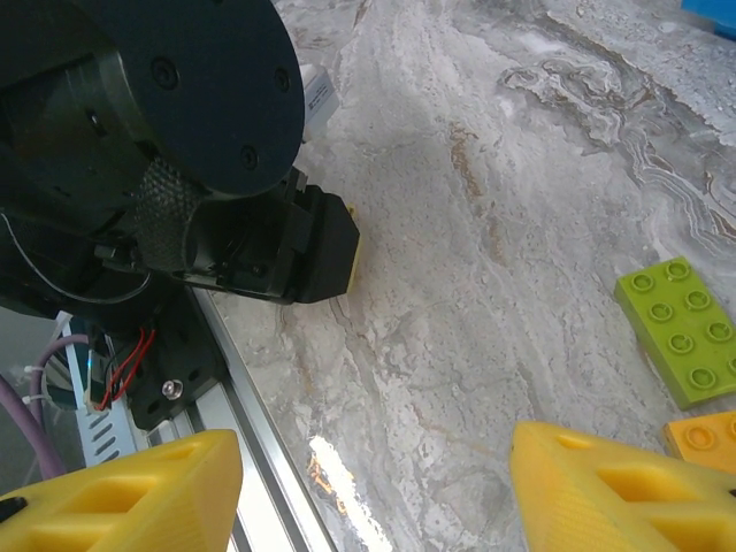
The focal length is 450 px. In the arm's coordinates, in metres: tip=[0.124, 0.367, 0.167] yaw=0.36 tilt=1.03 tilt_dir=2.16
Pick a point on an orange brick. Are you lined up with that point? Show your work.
Orange brick: pixel (704, 439)
Spot straight below the gripper: (482, 501)
Error right in the picture ≈ 0.094 m
Error up in the picture ≈ 0.017 m
Picture right, in the arm's axes = (cos(yaw), sin(yaw)) = (cos(0.36), sin(0.36)) = (0.936, 0.352)
Picture up, in the arm's axes = (-sin(yaw), cos(yaw)) = (-0.352, 0.936)
Move = error right * picture right + error up * picture up = 0.094 * (0.936, 0.352) + 0.017 * (-0.352, 0.936) = (0.082, 0.049) m
New position = tip + move = (0.124, 0.367) + (0.082, 0.049) = (0.206, 0.416) m
Distance to move = sqrt(0.082^2 + 0.049^2) = 0.096 m
Lined up (within 0.02 m)? 0.096 >= 0.02, so no
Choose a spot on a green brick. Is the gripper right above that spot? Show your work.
Green brick: pixel (681, 329)
Spot straight below the gripper: (482, 501)
Error right in the picture ≈ 0.101 m
Error up in the picture ≈ 0.064 m
Picture right, in the arm's axes = (cos(yaw), sin(yaw)) = (cos(0.36), sin(0.36)) = (0.936, 0.352)
Picture up, in the arm's axes = (-sin(yaw), cos(yaw)) = (-0.352, 0.936)
Move = error right * picture right + error up * picture up = 0.101 * (0.936, 0.352) + 0.064 * (-0.352, 0.936) = (0.072, 0.095) m
New position = tip + move = (0.124, 0.367) + (0.072, 0.095) = (0.196, 0.462) m
Distance to move = sqrt(0.072^2 + 0.095^2) = 0.119 m
Lined up (within 0.02 m)? 0.119 >= 0.02, so no
